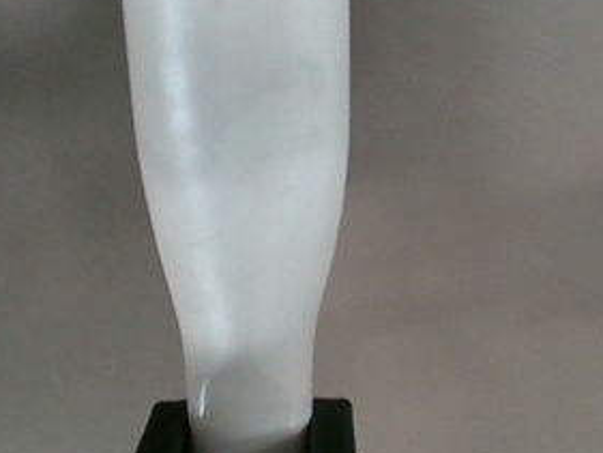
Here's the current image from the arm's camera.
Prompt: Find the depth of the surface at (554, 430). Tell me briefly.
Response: Maybe 23.4 centimetres.

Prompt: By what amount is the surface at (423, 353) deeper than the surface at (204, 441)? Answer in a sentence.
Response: Depth difference is 7.6 centimetres.

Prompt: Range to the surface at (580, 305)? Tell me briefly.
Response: About 21.8 centimetres from the camera.

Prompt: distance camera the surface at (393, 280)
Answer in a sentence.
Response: I'd estimate 21.7 centimetres.

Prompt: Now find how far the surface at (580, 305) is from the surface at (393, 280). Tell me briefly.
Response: 4.9 centimetres

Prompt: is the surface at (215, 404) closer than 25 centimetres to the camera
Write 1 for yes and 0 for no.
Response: 1

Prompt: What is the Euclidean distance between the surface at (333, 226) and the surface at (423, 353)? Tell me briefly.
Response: About 9.0 centimetres apart.

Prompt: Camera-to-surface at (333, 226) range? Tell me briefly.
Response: Approximately 14.7 centimetres.

